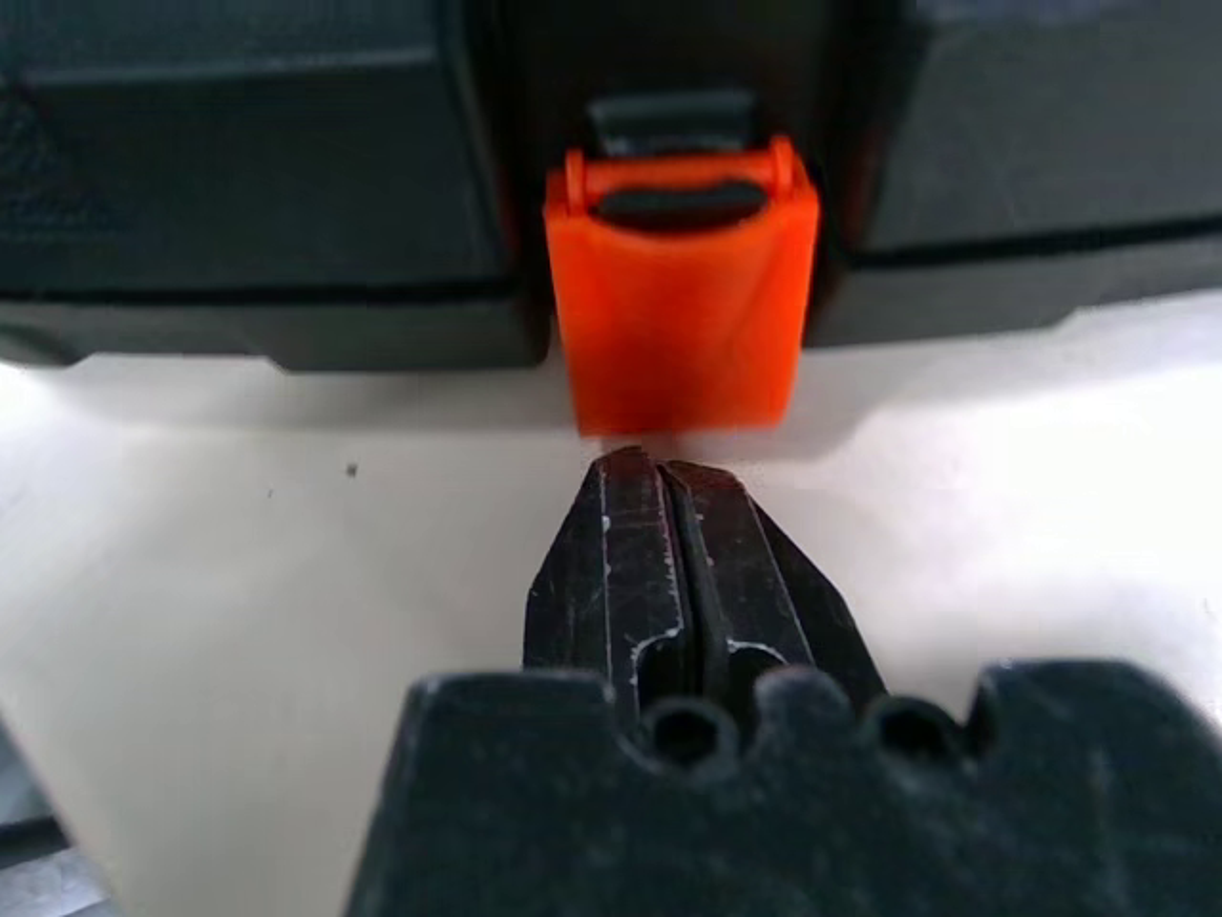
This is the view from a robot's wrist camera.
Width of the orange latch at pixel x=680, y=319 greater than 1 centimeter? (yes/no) yes
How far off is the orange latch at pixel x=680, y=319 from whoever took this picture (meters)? 0.075
